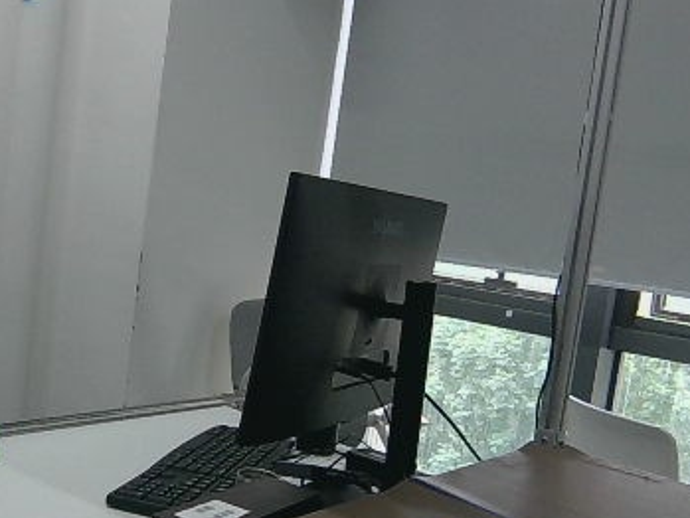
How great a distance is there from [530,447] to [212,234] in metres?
1.436

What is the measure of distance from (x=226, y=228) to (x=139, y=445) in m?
1.280

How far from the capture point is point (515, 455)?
1309 mm

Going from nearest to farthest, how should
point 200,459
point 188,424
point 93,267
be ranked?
point 200,459 < point 188,424 < point 93,267

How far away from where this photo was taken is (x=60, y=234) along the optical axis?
2.503m

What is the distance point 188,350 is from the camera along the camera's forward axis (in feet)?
8.453

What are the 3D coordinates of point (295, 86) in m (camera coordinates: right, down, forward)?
(-0.153, -0.528, 2.828)

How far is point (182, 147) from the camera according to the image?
2.456m

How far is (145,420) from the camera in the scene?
5.203 feet

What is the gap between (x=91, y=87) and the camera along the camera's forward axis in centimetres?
246.1

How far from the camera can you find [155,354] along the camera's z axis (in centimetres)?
246.5

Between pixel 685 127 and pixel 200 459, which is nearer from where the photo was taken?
pixel 200 459

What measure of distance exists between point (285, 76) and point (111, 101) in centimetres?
57.9

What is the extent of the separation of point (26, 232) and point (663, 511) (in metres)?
1.911

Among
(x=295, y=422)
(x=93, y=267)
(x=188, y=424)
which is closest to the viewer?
(x=295, y=422)

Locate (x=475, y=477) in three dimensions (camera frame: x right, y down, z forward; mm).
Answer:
(162, 274, 1161)

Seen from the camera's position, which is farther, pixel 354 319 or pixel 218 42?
pixel 218 42

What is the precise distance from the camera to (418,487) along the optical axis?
108.3cm

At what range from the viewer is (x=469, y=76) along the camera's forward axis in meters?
2.809

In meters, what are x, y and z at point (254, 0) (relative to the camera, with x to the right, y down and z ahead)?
(-0.259, -0.730, 2.618)

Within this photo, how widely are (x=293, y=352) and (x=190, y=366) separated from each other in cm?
156.7

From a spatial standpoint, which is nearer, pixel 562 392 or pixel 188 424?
pixel 562 392

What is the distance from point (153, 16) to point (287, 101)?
559mm
